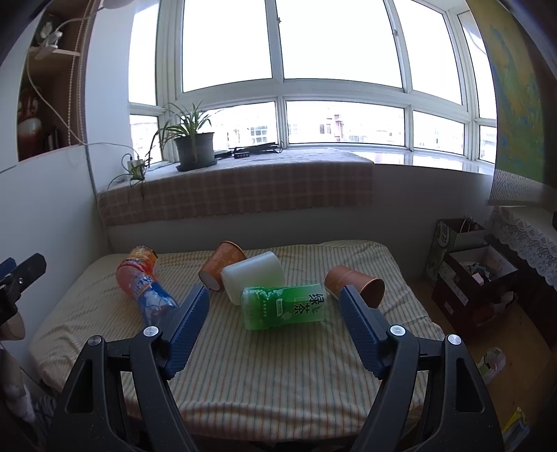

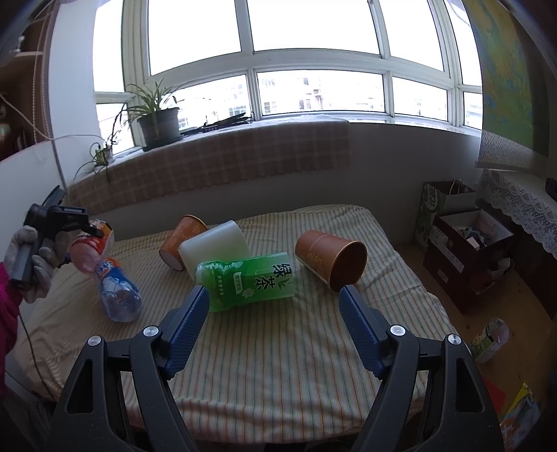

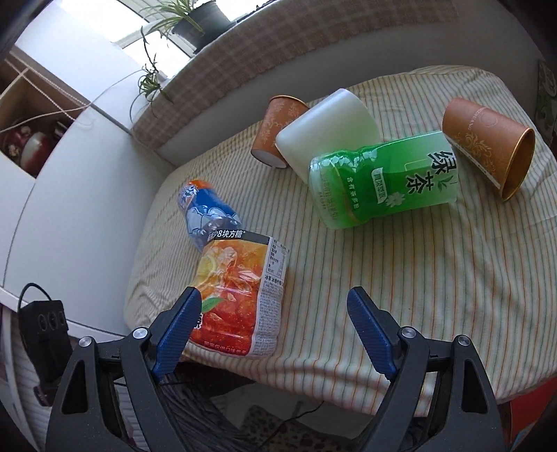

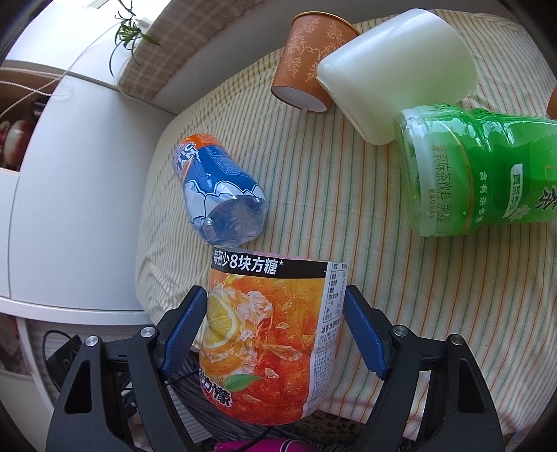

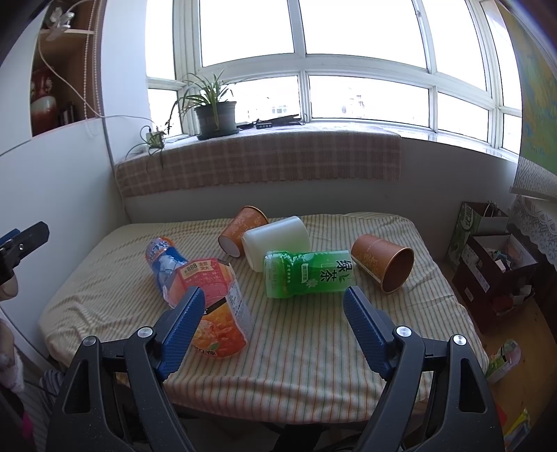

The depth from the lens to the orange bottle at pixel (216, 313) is 18.2 centimetres.
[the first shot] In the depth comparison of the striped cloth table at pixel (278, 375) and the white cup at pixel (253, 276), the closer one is the striped cloth table.
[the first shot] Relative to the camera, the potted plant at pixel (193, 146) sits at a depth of 61.6 centimetres.
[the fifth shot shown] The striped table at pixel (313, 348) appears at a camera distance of 22.3 centimetres.
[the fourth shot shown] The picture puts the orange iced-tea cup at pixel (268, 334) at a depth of 8.3 centimetres.
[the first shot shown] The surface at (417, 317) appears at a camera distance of 27.7 centimetres.
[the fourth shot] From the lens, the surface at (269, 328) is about 8.3 centimetres away.
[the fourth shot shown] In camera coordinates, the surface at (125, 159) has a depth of 46.4 centimetres.
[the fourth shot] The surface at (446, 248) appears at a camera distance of 10.0 centimetres.
